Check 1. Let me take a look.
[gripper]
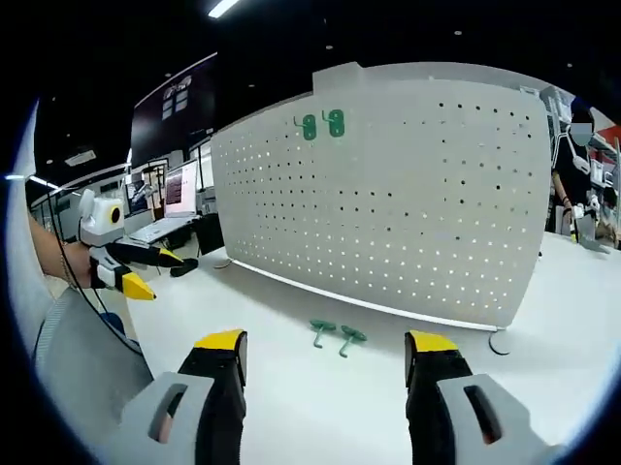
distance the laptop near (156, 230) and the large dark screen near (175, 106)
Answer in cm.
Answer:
50.7
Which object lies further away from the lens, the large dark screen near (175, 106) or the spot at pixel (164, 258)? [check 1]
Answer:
large dark screen near (175, 106)
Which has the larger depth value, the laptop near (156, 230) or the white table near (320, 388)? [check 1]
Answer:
laptop
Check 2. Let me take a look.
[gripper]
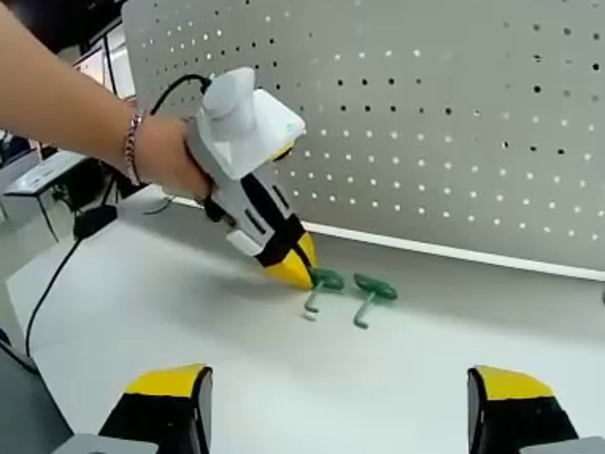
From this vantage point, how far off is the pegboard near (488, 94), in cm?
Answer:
23.0
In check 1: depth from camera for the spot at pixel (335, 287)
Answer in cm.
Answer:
38.5
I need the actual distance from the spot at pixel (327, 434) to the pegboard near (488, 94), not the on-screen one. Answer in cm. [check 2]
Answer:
28.6
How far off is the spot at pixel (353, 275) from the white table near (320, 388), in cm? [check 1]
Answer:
19.9
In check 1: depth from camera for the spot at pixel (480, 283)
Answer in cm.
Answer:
23.4
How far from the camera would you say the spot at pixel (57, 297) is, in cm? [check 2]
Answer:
37.7
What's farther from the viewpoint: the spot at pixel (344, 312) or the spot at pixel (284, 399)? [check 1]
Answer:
spot at pixel (344, 312)
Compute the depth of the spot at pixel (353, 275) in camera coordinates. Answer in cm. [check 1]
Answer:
35.4
